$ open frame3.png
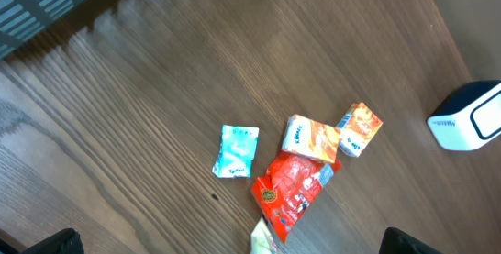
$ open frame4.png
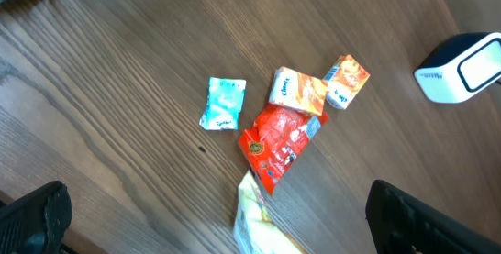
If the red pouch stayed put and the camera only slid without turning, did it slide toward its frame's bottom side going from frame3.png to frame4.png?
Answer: Yes.
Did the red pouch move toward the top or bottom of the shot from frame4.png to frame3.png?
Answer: Bottom.
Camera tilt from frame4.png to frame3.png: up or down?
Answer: Up.
